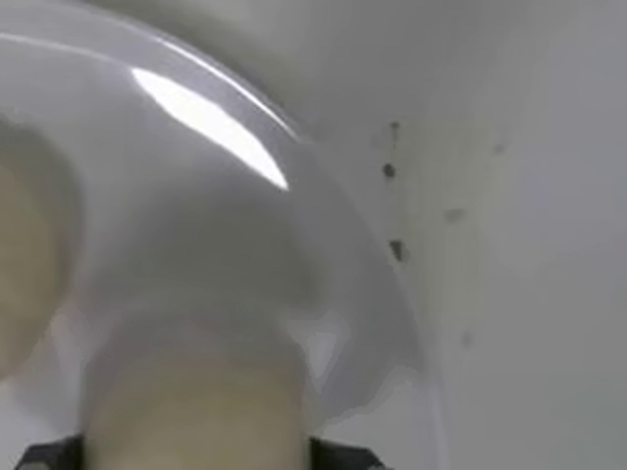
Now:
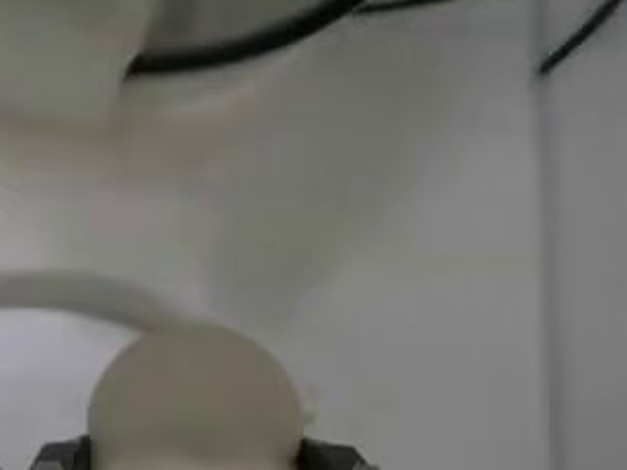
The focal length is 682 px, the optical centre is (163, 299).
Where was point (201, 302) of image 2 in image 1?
[231, 4]
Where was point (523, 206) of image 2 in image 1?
out of view
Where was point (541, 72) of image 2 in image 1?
out of view
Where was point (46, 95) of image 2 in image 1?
out of view
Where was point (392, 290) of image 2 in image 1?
out of view
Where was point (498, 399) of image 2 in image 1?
out of view
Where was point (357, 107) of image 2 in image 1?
out of view
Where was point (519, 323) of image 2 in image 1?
out of view
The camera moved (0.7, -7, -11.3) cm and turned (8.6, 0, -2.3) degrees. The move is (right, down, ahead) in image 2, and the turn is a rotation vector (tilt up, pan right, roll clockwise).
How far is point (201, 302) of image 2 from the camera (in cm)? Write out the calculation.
In image 1: (231, 4)
Lens distortion: small
Without the rotation = (231, 4) rotated by (-8.6, 0, 2.3) degrees = (237, 122)
Parallax in y = 122 - 302 = -180 px
Pixels from centre = 122 - 299 = -177 px
Depth = (focal length · move down - pixels from centre · move ahead) / parallax = (682 · (-7) - (-177) · (-11.3)) / (-180) = (-4774 - 2000.1) / (-180) = -6774.1 / (-180) = 37.6 cm
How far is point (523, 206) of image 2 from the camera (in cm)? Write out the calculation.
In image 1: out of view, so can't triangulate
Depth ≈ 41.0 cm
